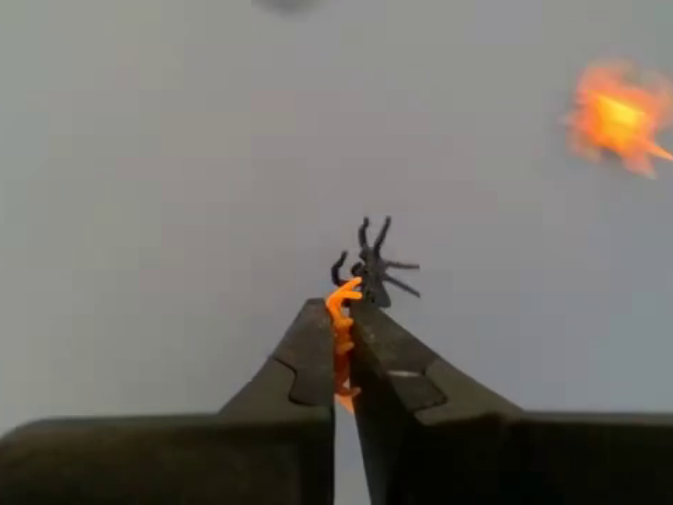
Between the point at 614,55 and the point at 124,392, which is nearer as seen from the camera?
the point at 124,392

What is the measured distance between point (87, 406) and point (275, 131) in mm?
102

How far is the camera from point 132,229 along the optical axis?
5.39 inches

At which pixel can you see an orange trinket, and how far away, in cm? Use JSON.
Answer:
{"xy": [338, 300], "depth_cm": 10.5}

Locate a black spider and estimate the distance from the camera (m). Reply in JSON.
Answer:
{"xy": [379, 264], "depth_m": 0.142}

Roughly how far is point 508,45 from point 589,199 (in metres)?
0.06

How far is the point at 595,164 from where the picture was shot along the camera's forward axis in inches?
5.95

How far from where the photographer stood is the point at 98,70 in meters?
0.14

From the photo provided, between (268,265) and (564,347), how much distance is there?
0.09 metres

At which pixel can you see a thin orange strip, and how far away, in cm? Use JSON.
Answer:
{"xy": [338, 337], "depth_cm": 8.7}

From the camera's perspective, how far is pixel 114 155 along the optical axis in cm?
13.9

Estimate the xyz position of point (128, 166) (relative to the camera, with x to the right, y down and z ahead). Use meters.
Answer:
(-0.066, -0.027, 0.139)

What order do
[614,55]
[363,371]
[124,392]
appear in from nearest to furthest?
[363,371] < [124,392] < [614,55]

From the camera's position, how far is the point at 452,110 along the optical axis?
15.0 centimetres

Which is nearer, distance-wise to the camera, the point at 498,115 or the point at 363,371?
the point at 363,371

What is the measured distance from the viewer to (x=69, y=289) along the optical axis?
13.3cm

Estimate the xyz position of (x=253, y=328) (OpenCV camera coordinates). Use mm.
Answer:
(-26, 23, 137)

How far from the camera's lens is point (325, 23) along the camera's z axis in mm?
150

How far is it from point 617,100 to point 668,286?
0.06 m

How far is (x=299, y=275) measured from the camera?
0.14 meters
